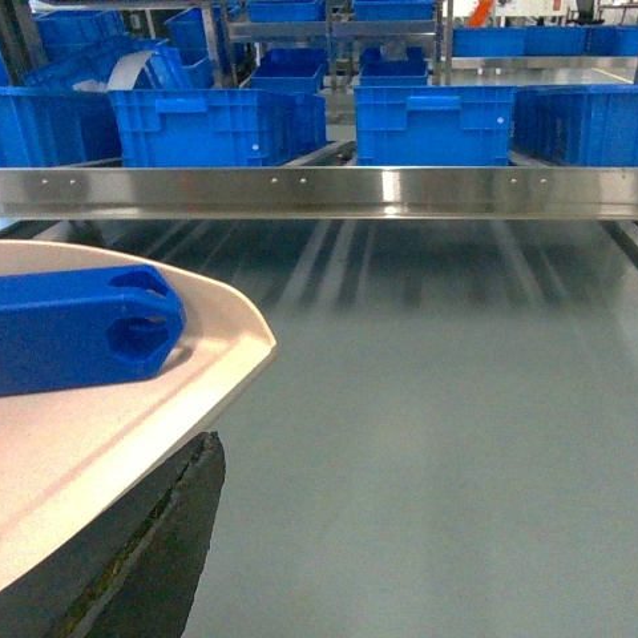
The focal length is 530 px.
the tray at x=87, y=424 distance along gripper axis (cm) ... 10.4
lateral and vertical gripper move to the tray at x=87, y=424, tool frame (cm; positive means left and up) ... [+14.5, -8.5]
